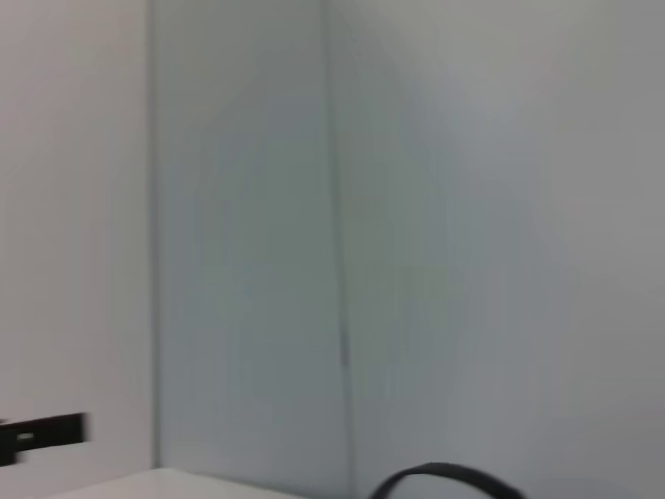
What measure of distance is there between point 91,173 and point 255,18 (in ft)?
1.057

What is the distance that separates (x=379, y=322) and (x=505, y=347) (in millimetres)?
149

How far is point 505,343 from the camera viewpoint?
60.1cm

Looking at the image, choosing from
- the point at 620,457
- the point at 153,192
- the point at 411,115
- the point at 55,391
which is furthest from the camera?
the point at 153,192

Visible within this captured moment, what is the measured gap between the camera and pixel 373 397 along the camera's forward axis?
0.703 m

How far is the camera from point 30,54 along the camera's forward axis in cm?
85.6

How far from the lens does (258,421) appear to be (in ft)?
2.704

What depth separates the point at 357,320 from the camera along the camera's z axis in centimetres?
71.6

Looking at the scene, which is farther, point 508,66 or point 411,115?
point 411,115

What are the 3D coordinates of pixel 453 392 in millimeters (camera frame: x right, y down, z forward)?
(115, 143, 638)

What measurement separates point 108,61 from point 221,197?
0.914 feet

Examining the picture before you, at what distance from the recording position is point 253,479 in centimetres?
83.0

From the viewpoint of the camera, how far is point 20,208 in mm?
838

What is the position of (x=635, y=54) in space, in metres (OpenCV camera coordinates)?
(0.244, -0.162, 0.523)

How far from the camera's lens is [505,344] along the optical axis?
23.65 inches

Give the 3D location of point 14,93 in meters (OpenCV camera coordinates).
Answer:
(-0.430, -0.209, 0.839)

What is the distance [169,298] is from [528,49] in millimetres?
620

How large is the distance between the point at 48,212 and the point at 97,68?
0.226 metres

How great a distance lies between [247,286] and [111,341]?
24.0cm

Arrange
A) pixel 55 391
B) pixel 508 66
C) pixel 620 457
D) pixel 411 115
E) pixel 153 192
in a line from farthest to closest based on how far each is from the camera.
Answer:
pixel 153 192 → pixel 55 391 → pixel 411 115 → pixel 508 66 → pixel 620 457

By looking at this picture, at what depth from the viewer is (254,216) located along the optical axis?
0.829 metres

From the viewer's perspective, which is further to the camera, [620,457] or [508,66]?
[508,66]
